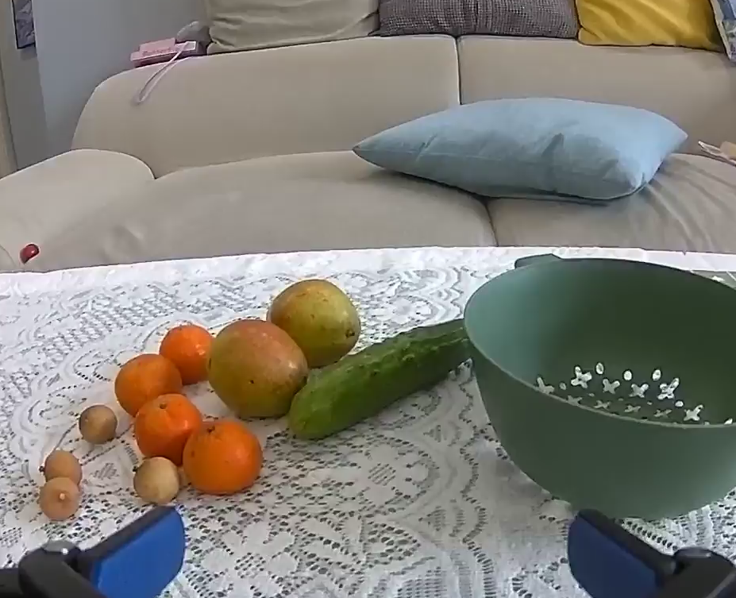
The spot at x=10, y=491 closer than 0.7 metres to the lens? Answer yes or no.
yes

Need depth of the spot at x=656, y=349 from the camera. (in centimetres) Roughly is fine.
About 37 centimetres.

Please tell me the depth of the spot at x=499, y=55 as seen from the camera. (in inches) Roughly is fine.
I'd say 51 inches.

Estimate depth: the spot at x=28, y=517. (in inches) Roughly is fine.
The depth is 12 inches.

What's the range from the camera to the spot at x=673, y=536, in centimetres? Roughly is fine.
Maybe 26 centimetres.

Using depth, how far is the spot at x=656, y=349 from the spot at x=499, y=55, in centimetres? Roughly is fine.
112 centimetres

